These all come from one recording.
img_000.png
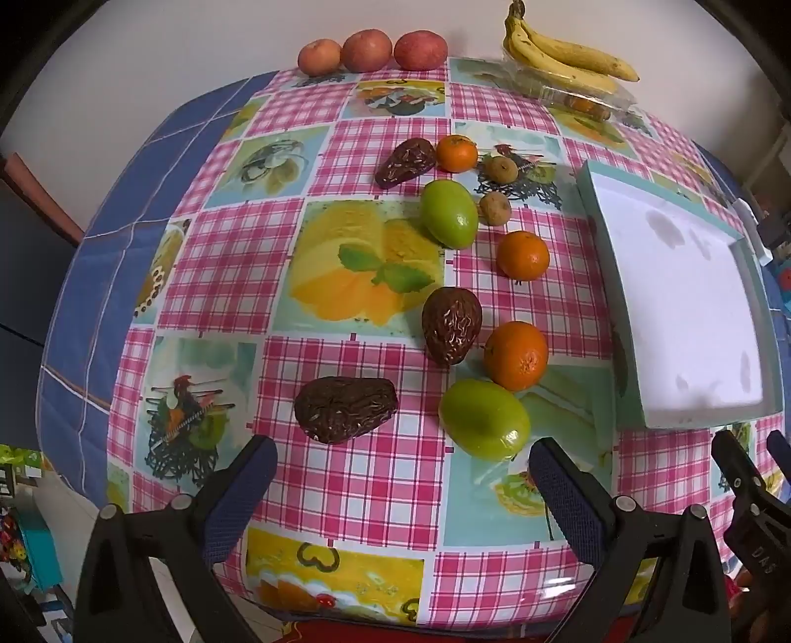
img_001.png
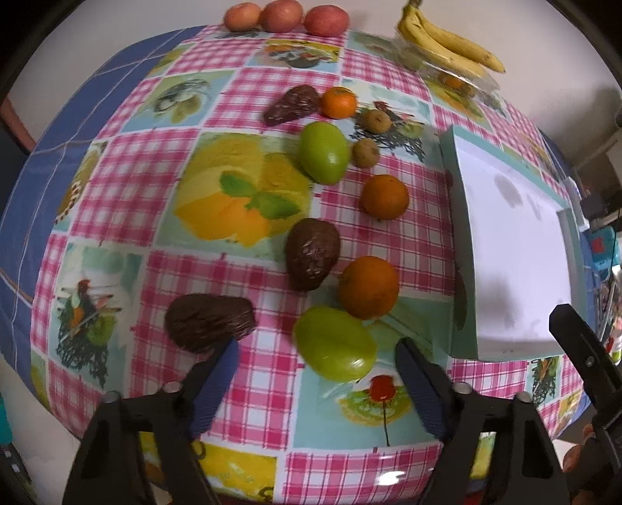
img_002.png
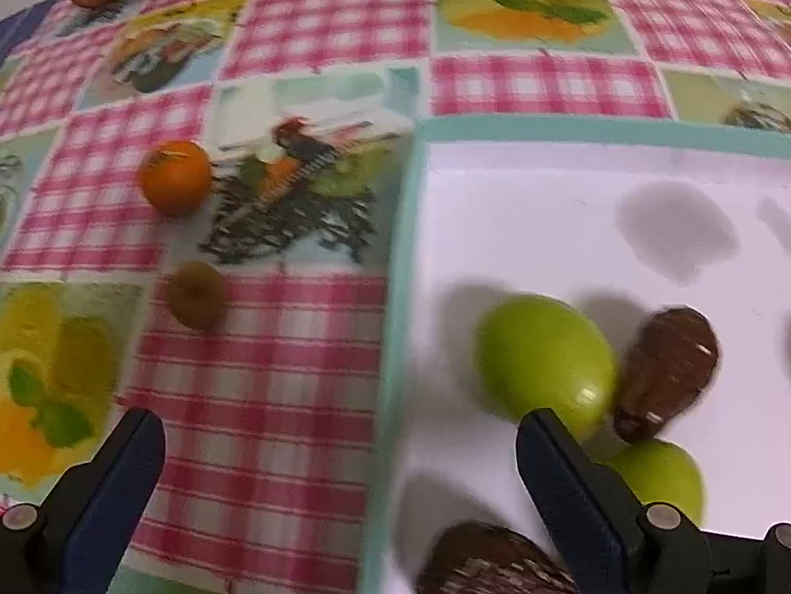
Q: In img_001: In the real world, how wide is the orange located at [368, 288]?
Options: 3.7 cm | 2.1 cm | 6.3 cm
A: 3.7 cm
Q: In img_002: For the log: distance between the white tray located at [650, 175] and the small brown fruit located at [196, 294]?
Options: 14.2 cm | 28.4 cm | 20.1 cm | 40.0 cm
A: 20.1 cm
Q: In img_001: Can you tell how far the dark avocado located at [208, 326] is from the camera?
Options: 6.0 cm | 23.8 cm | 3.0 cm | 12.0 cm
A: 12.0 cm
